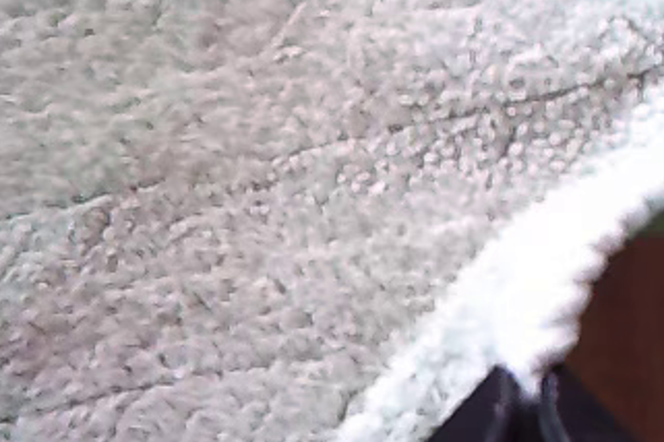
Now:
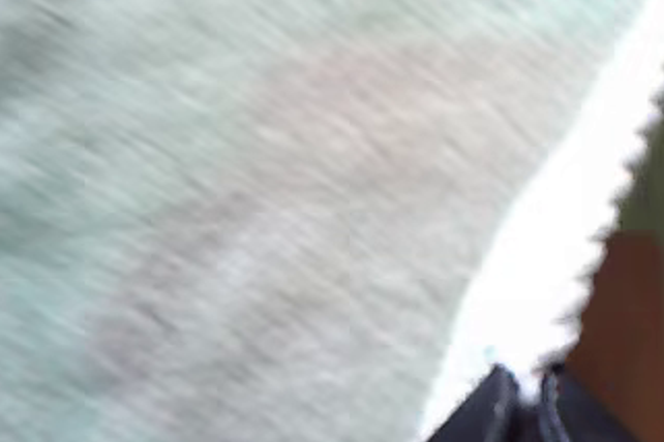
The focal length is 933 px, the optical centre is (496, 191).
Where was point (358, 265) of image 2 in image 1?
[115, 273]
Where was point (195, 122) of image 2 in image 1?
out of view
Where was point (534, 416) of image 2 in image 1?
on the gripper
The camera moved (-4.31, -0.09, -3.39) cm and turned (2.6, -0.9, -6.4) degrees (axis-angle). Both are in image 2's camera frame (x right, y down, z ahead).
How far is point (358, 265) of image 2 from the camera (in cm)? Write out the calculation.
Match in image 1: (115, 273)
Lens distortion: small
Without the rotation = (115, 273) rotated by (-2.6, 0.9, 6.4) degrees = (121, 273)
Disparity in x = 121 - 358 = -237 px
Pixels from centre = 121 - 496 = -375 px
Depth = (focal length * move right - pixels from centre * move ahead) / disparity = (933 * (-4.31) - (-375) * (-3.39)) / (-237) = (-4021.23 - 1271.25) / (-237) = -5292.48 / (-237) = 22.3 cm
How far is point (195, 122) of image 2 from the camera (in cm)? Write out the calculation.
Match in image 1: out of view, so can't triangulate
Depth by eye ~ 24.3 cm
